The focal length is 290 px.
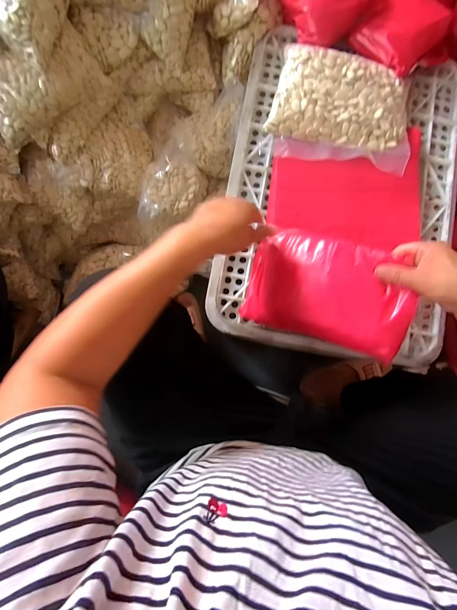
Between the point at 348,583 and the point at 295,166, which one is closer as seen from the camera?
the point at 348,583

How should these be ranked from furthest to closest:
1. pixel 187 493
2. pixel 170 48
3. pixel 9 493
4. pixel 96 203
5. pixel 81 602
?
pixel 96 203
pixel 170 48
pixel 187 493
pixel 9 493
pixel 81 602

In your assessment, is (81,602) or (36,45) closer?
(81,602)

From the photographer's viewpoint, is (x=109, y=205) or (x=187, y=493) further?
(x=109, y=205)

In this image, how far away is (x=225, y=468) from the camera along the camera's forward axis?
0.941 ft

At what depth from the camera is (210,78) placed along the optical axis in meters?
0.584

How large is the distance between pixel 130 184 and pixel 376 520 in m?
0.684

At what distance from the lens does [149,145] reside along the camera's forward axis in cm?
64.9

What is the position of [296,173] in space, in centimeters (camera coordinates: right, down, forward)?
(11.5, -22.3, 48.9)

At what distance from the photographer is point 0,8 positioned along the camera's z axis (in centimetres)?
46.7

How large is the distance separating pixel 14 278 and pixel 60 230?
6.46 inches

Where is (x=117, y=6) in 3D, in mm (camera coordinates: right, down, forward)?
(-195, -523, 504)

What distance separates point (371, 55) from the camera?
0.509 metres

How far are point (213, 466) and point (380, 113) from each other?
1.966 feet

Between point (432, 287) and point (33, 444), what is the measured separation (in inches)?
16.47

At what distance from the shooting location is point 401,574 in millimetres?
200

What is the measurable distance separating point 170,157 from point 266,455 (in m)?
0.590

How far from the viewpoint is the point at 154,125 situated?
66.4 centimetres

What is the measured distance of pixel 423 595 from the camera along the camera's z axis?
0.191 metres

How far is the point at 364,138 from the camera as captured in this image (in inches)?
19.58

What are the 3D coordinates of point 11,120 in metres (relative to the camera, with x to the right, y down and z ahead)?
(-0.404, -0.343, 0.536)

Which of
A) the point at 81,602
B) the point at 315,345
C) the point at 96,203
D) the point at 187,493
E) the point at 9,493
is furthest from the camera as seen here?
the point at 96,203

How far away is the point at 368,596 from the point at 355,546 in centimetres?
2.8
